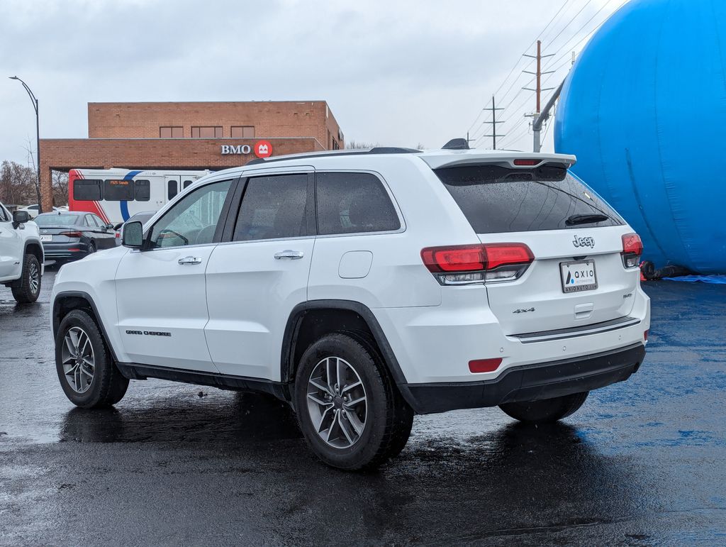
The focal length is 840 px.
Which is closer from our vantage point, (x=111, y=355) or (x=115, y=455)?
(x=115, y=455)

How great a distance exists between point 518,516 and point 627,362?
1.32 meters

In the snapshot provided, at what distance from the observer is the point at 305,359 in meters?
4.87

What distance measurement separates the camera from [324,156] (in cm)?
529

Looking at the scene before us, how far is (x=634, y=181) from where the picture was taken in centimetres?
1530

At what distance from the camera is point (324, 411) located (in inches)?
193

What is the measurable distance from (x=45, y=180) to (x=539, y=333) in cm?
5344

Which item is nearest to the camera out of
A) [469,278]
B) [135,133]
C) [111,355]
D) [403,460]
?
[469,278]

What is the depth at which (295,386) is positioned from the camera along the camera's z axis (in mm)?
4980

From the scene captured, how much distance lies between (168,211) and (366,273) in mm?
2152

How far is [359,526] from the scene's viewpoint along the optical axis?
400 centimetres

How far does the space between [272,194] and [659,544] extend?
3.07 meters

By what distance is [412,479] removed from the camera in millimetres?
4699

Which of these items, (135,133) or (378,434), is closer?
(378,434)

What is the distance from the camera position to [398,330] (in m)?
4.41

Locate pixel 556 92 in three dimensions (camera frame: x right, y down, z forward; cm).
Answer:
(461, -432, 1998)

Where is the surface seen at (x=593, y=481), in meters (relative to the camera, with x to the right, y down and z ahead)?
(1.27, 1.15, 4.61)

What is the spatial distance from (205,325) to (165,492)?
1.25 m

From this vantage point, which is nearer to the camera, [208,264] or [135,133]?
[208,264]

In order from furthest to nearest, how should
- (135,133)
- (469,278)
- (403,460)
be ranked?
(135,133)
(403,460)
(469,278)

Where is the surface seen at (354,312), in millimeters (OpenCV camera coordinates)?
(-50, 220, 4715)

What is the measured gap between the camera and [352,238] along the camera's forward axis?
4.75 m

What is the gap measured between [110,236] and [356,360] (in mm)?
21127
